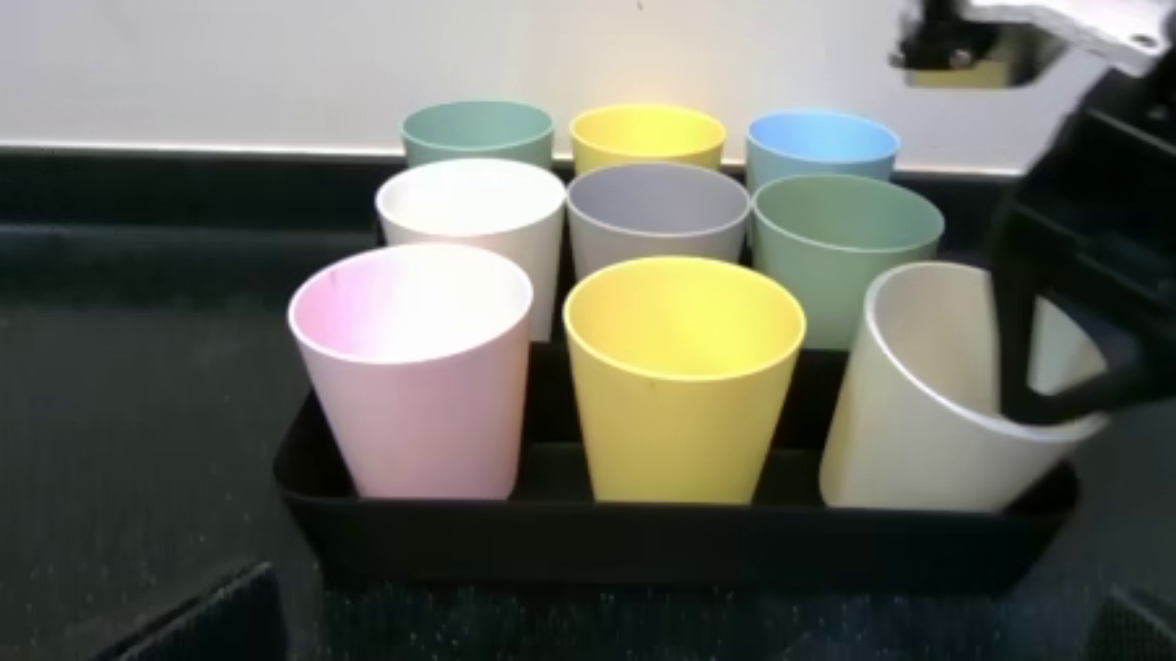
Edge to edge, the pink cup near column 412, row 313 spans 6.5 cm.
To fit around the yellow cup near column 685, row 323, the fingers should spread 6.4 cm.
